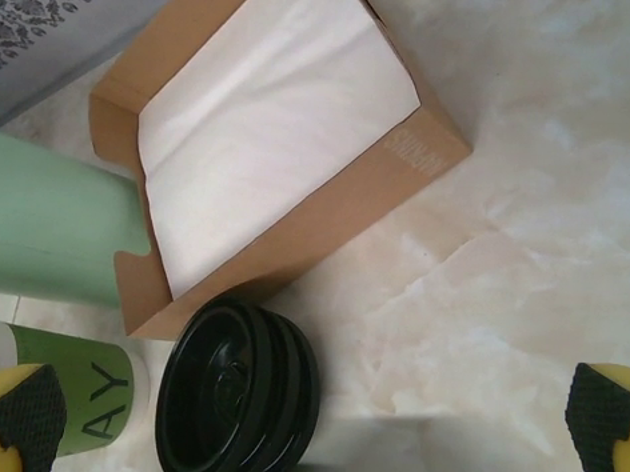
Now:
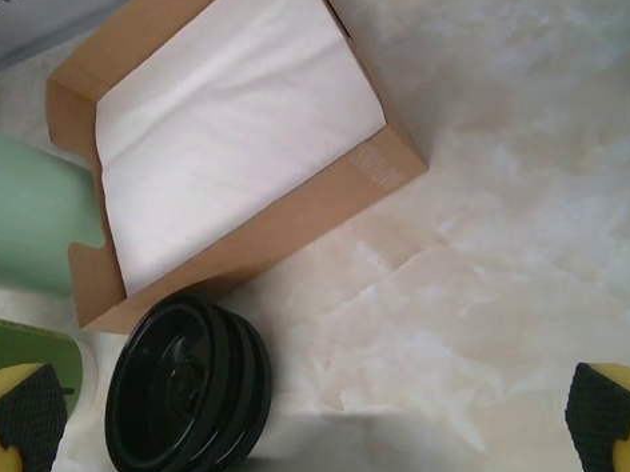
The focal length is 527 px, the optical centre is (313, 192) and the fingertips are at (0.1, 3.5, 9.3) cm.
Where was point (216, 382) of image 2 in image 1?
[259, 385]
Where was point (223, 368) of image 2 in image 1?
[266, 370]
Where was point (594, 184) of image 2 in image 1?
out of view
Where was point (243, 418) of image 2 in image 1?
[290, 422]
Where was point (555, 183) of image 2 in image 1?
[615, 156]
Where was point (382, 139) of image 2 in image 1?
[417, 121]
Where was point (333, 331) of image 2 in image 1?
[380, 329]
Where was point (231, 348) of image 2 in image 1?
[274, 350]
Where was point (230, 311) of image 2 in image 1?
[274, 313]
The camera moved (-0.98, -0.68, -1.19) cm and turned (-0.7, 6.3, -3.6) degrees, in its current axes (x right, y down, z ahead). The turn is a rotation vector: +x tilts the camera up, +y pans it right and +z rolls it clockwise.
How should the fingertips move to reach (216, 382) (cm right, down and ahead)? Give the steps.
Same point in image 1: (259, 385)
Lens distortion: small
Without the rotation = (259, 385) rotated by (0.7, -6.3, 3.6) degrees = (188, 376)
Disparity in x = 188 - 216 = -28 px
Pixels from centre = 188 - 313 = -125 px
Depth = (focal length * move right - pixels from centre * move ahead) / disparity = (527 * (-0.98) - (-125) * (-1.19)) / (-28) = (-516.46 - 148.75) / (-28) = -665.21 / (-28) = 23.8 cm
Right of the camera = (x - centre x) * depth / focal length = (216 - 313) * 23.8 / 527 = -4.4 cm
Down from the camera = (y - centre y) * depth / focal length = (382 - 192) * 23.8 / 527 = 8.6 cm
Offset = (right, down, depth) - fingertips = (-4.4, 8.6, 23.8) - (0.1, 3.5, 9.3) = (-4.5, 5.1, 14.5) cm
Between the fingers? no
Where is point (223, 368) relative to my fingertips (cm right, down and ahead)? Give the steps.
Same point in image 1: (266, 370)
Lens distortion: small
Without the rotation = (266, 370) rotated by (0.7, -6.3, 3.6) degrees = (196, 361)
Disparity in x = 196 - 223 = -27 px
Pixels from centre = 196 - 313 = -117 px
Depth = (focal length * move right - pixels from centre * move ahead) / disparity = (527 * (-0.98) - (-117) * (-1.19)) / (-27) = (-516.46 - 139.23) / (-27) = -655.69 / (-27) = 24.3 cm
Right of the camera = (x - centre x) * depth / focal length = (223 - 313) * 24.3 / 527 = -4.1 cm
Down from the camera = (y - centre y) * depth / focal length = (368 - 192) * 24.3 / 527 = 8.1 cm
Offset = (right, down, depth) - fingertips = (-4.1, 8.1, 24.3) - (0.1, 3.5, 9.3) = (-4.2, 4.6, 15.0) cm
Between the fingers? no
